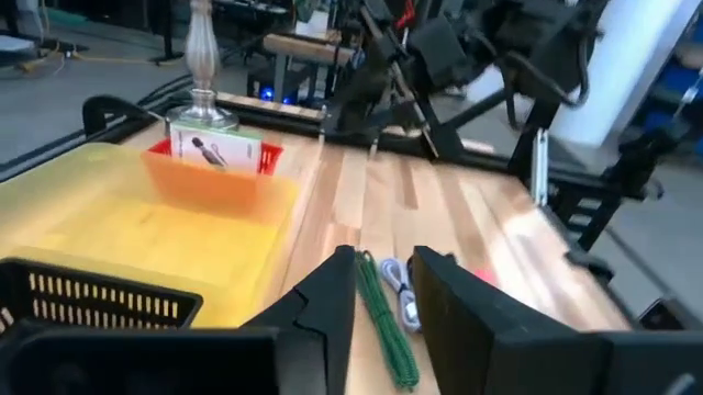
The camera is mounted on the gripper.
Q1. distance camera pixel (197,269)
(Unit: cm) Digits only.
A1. 36.4

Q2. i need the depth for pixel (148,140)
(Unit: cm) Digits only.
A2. 59.0

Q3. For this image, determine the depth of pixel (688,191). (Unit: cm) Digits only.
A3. 371.9

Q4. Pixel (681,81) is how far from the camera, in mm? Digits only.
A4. 3696

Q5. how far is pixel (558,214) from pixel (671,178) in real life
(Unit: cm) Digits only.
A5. 454.0

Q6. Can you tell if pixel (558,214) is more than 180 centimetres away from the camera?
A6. No

